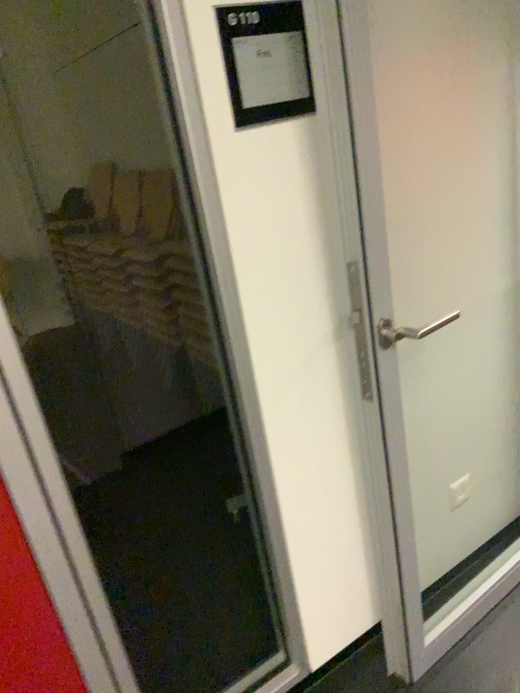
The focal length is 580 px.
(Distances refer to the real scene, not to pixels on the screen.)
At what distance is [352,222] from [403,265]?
39 cm

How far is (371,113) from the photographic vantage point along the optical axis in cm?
110

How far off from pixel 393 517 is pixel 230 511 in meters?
1.11

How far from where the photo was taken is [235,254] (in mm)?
1199

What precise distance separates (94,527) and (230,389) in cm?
150

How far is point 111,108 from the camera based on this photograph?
8.41 feet

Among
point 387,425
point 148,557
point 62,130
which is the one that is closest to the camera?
point 387,425

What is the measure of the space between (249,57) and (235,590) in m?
1.70

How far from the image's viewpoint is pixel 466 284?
5.37 ft

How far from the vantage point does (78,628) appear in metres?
1.17

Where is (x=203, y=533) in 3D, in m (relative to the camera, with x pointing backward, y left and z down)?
(-2.34, 0.22, 0.79)

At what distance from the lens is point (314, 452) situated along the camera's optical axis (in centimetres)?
144

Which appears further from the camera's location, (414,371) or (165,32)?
(414,371)

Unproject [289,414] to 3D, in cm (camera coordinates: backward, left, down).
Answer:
(-137, -7, 18)

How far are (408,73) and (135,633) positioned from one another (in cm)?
185

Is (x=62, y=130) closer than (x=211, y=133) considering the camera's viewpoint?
No

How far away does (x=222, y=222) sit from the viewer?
1156 millimetres

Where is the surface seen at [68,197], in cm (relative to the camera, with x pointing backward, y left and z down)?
(-252, 83, -62)

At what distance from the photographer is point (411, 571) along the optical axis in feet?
5.20

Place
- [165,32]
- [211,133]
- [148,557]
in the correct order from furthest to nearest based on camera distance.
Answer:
[148,557]
[211,133]
[165,32]

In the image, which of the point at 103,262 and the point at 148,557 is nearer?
the point at 148,557

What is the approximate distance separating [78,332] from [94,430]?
702mm

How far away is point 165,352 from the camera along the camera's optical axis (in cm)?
304
